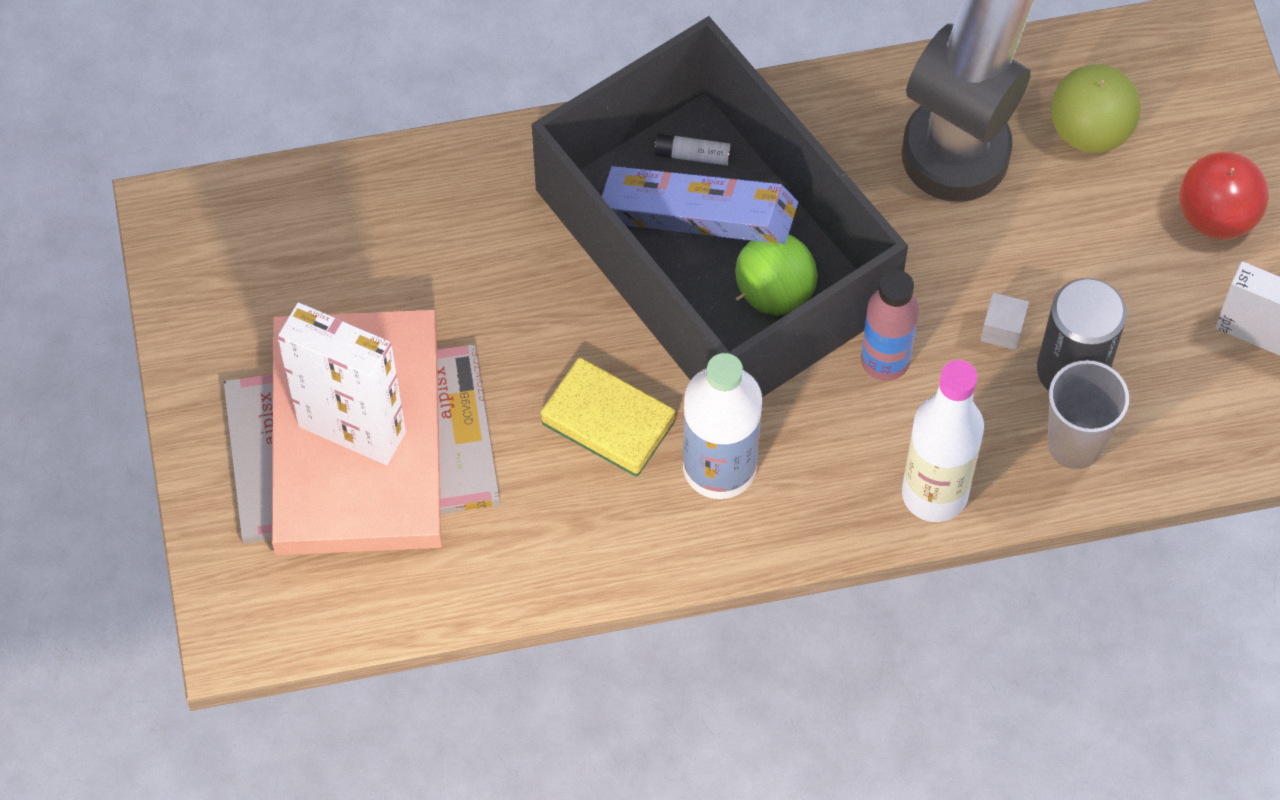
The distance between the lens and the spot at pixel (652, 430) is 2.71 m.
The distance between the lens and the spot at pixel (263, 241) is 2.83 m.
The distance between the lens and the cup seen at (1084, 412) is 2.72 m.
